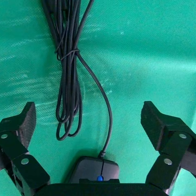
Determine whether the spot at pixel x=124, y=178 or the mouse near x=93, y=170 is closer to the camera.
the mouse near x=93, y=170
7 cm — is the spot at pixel x=52, y=137 closer than that to the camera? True or false?
false
At what distance from the camera does the spot at pixel x=126, y=25 appear?
16.8 cm
Give the 3D distance separating the spot at pixel x=124, y=178 and the mouse near x=93, y=170.
5.6 cm
